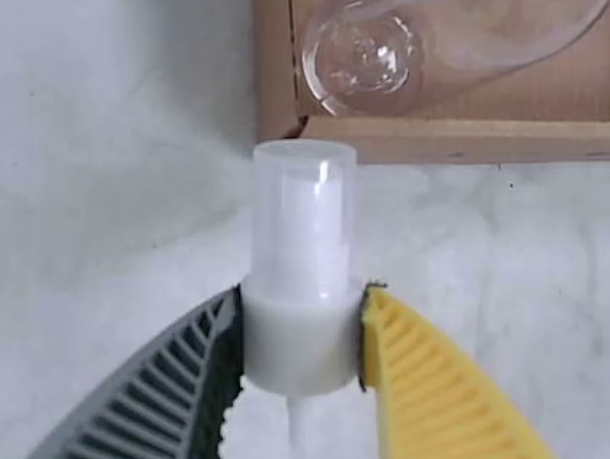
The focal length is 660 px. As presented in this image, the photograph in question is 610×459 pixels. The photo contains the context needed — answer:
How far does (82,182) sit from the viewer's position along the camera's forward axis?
0.629ft

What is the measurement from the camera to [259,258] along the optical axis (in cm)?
12.6

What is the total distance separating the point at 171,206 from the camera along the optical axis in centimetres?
19.7

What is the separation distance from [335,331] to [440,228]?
9.8cm

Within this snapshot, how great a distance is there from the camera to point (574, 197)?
225mm

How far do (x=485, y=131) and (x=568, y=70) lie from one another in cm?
9.5

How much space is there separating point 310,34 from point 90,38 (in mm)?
66

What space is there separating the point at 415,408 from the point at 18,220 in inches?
5.24

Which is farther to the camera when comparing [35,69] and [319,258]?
[35,69]

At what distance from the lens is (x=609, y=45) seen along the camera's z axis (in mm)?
234

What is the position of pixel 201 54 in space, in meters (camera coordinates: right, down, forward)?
(-0.032, -0.054, 0.204)

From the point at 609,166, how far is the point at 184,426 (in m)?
0.19

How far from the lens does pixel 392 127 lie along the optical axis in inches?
5.90

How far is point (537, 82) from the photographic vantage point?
224 millimetres

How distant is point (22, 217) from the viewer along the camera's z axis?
0.19 metres

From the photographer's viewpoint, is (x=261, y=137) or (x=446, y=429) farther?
(x=261, y=137)

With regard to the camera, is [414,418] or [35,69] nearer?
[414,418]

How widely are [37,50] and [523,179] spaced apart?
0.16m

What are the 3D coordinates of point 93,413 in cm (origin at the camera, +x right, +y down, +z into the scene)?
(-3.1, 2.7, 9.8)

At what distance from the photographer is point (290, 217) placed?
12.0cm

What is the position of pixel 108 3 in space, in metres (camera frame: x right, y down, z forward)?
(-0.060, -0.068, 0.199)
